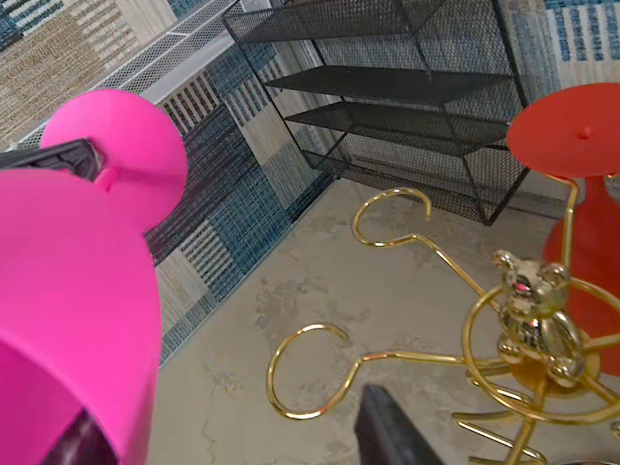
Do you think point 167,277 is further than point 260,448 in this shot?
Yes

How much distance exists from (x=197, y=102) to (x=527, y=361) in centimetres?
63.5

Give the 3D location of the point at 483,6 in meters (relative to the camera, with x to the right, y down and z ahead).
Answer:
(0.197, -0.246, 0.522)

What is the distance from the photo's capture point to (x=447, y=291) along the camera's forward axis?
62.2cm

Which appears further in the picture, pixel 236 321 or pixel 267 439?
pixel 236 321

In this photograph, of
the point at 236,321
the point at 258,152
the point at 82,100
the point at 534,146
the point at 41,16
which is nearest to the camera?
the point at 82,100

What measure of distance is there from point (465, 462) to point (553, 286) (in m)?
0.350

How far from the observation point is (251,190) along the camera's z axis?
2.769 feet

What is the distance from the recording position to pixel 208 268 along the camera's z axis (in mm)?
829

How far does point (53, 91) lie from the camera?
0.577 meters

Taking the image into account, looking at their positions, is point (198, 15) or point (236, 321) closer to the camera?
point (198, 15)

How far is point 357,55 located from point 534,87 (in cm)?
26.7

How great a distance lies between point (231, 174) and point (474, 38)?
0.442m

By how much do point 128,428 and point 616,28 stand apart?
0.554 meters

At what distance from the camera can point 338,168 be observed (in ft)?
2.554

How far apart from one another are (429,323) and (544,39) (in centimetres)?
33.5

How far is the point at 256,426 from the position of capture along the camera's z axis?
60.1 cm

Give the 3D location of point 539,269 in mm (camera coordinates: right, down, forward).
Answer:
(88, 11, 196)

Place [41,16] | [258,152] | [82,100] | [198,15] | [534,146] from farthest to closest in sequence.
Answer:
[258,152] > [198,15] > [41,16] > [534,146] > [82,100]

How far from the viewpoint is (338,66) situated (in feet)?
2.319

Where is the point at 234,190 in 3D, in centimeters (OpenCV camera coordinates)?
(-14.4, -7.6, 82.0)

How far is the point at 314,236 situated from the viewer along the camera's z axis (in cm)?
80.1

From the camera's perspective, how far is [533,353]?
21.2cm
